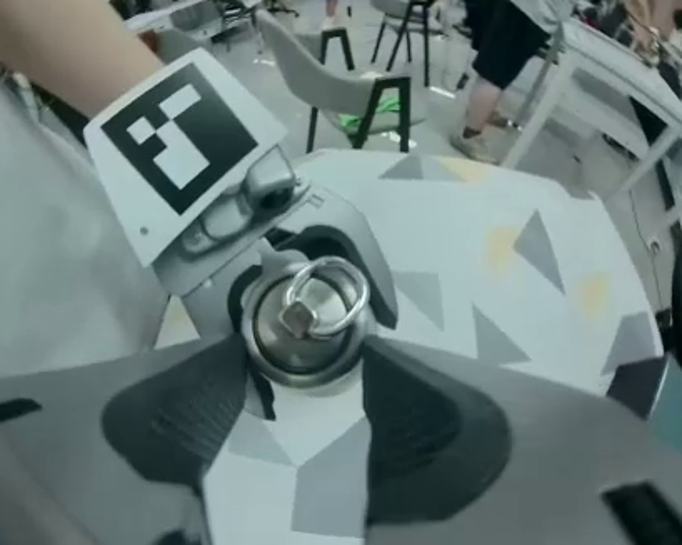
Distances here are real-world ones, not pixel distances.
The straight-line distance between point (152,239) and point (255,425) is 0.19 m.
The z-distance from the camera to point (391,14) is 1.05 m.
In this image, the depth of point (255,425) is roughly 0.20 m.
